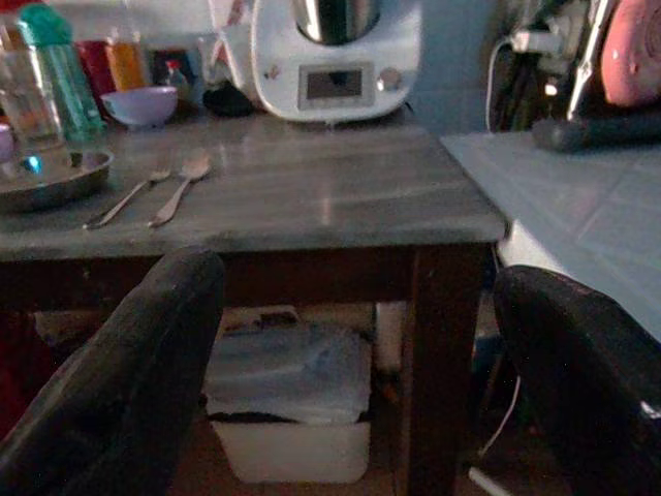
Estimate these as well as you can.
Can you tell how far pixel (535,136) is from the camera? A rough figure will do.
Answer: 536 millimetres.
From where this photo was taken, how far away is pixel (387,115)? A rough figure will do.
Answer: 770 millimetres.
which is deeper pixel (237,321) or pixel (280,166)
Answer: Pixel (237,321).
